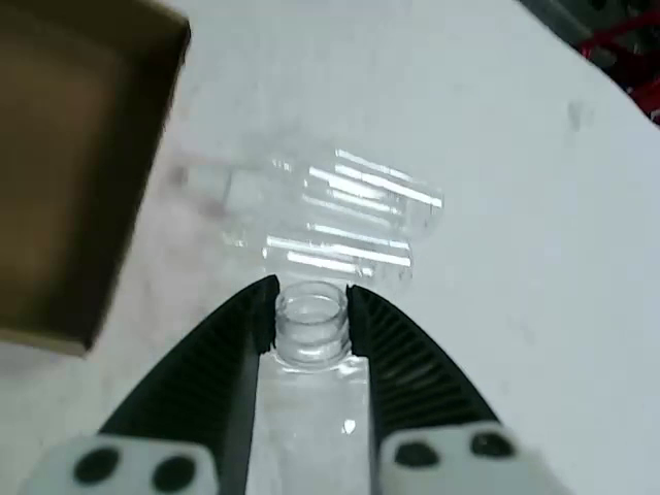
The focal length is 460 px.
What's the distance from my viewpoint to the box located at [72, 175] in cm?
24.3 centimeters from the camera.

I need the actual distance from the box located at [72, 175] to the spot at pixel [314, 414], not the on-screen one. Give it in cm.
Looks like 18.9 centimeters.

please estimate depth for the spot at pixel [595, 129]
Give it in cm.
Roughly 45.4 centimeters.

